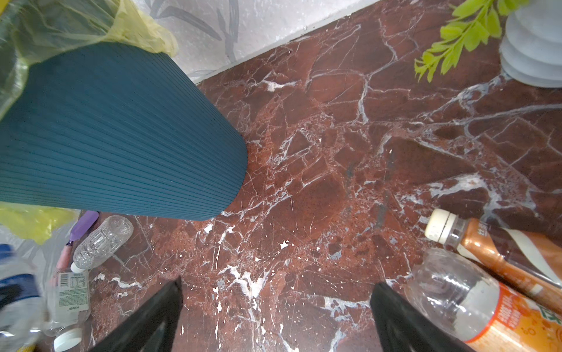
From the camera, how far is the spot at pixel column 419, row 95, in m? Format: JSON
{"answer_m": 0.276}

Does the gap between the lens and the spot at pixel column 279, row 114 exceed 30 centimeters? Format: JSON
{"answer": true}

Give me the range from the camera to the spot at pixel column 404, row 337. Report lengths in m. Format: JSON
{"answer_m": 0.074}

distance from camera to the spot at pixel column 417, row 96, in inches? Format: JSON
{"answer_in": 10.9}

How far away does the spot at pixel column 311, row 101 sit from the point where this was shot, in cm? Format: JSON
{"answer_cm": 35.4}

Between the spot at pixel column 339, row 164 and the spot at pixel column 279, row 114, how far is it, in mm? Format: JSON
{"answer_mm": 151}

